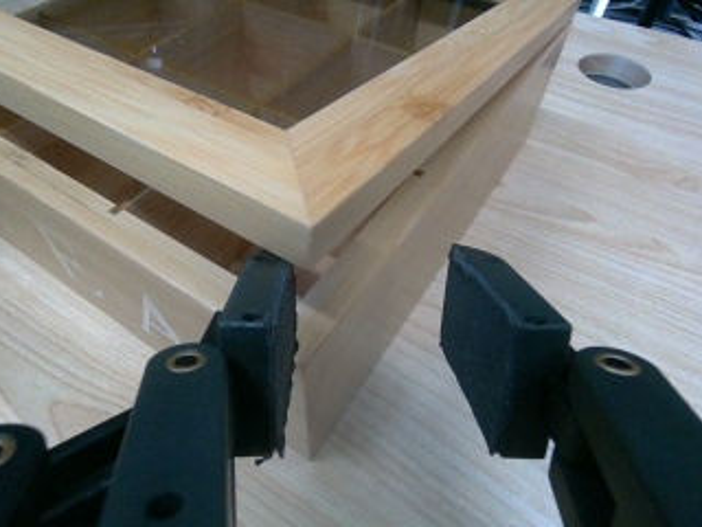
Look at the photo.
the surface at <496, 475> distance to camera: 173mm.
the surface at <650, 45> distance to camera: 384mm.
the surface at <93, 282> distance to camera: 180mm.
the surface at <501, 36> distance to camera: 183mm.
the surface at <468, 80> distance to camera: 150mm.
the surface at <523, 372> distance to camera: 74mm.
